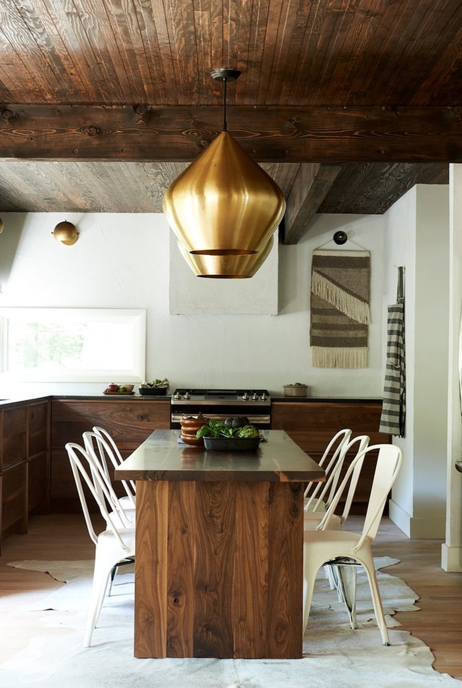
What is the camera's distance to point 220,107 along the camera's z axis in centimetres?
396

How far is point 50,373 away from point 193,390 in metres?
1.28

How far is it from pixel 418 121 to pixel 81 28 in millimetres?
1884

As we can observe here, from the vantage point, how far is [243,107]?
3953 mm

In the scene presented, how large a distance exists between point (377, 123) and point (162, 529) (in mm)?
2378

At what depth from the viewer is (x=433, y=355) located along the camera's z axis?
542cm

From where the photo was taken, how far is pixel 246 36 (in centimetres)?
303

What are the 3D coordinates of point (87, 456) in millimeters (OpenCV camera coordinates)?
(-615, 485, 3236)

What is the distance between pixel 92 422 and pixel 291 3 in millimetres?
4012

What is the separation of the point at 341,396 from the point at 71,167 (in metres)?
3.06

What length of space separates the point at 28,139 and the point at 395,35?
199cm

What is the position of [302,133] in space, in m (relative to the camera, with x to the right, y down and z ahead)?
(0.38, -1.11, 3.97)

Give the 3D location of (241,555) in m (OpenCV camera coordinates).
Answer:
(0.04, 0.86, 3.06)

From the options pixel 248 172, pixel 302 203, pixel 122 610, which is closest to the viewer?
pixel 248 172

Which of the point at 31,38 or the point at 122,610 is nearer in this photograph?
the point at 31,38

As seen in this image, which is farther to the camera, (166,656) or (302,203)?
(302,203)

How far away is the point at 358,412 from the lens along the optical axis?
6078mm

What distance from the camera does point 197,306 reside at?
636 cm

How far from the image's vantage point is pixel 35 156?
4.01 meters

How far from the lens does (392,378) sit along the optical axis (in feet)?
18.7

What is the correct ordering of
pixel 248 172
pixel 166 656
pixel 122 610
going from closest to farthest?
pixel 248 172 → pixel 166 656 → pixel 122 610

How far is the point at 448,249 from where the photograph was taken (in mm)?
5438

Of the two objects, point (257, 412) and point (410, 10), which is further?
point (257, 412)
